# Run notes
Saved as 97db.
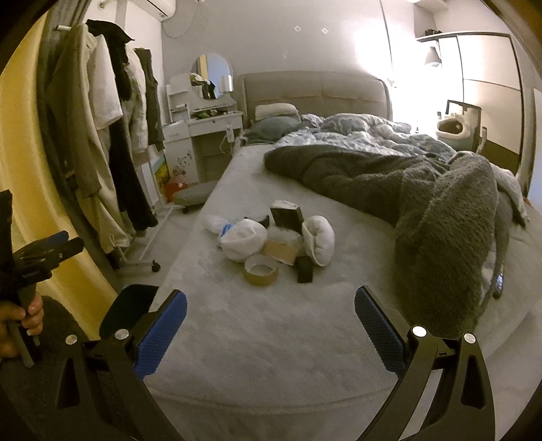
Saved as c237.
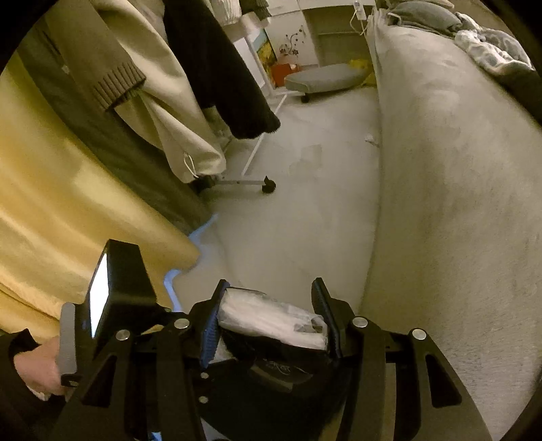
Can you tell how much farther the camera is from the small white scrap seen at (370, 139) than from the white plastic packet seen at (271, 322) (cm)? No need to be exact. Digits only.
61
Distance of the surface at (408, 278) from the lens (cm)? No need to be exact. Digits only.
16
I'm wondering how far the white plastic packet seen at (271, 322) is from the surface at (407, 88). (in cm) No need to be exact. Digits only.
42
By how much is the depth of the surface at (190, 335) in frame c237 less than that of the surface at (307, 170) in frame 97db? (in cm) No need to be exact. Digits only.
47
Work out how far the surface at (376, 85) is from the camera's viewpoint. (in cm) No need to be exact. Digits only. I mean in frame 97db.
155
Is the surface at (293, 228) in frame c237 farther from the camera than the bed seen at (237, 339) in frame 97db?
yes
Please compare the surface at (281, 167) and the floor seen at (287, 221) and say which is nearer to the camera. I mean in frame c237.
floor seen at (287, 221)
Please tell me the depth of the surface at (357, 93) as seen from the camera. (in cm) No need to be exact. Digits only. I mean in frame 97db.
158
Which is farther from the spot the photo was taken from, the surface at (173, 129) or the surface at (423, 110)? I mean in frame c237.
surface at (173, 129)
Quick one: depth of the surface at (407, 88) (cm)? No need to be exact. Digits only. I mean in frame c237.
25
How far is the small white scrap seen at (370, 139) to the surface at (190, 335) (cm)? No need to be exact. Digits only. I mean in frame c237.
85
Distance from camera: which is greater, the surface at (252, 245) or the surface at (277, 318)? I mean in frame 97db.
surface at (252, 245)
